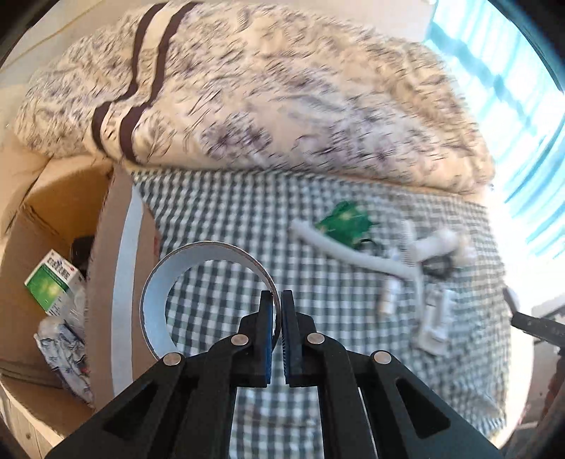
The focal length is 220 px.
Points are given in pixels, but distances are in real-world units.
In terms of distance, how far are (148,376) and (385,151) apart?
0.42 meters

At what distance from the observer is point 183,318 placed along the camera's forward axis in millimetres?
249

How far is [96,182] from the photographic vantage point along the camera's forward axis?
7.41 inches

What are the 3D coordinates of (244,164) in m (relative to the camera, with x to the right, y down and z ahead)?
(-0.057, -0.125, 0.351)

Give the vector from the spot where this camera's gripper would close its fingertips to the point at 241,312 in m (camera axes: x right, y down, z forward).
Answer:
(-0.046, 0.059, 0.129)

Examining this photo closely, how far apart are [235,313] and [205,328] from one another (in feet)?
0.14

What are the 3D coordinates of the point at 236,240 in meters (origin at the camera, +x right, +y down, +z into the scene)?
(-0.061, 0.004, 0.307)

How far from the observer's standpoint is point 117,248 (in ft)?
0.54

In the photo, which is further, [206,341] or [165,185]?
[165,185]

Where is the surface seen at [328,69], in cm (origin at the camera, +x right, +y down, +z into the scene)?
(11.0, -37.4, 36.7)

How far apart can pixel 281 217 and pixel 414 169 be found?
0.905ft

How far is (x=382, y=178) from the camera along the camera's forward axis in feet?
1.18

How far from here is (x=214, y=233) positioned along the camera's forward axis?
0.31 meters

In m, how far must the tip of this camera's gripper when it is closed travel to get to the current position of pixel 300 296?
0.15

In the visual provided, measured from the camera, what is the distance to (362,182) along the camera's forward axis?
36.2 cm

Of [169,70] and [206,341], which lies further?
[169,70]

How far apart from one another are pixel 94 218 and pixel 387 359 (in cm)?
36.0

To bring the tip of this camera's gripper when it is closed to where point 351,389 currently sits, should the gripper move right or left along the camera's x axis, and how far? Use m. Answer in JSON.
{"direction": "right", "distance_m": 0.022}

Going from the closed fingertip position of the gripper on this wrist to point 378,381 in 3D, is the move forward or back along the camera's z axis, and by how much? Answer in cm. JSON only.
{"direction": "back", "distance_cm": 7.4}

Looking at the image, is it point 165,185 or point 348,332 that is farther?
point 165,185

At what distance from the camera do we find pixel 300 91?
13.64 inches

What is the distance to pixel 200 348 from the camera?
23.2 cm

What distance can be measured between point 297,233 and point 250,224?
71 millimetres

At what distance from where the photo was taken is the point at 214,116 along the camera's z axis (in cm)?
32.8

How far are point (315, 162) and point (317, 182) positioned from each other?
35 mm
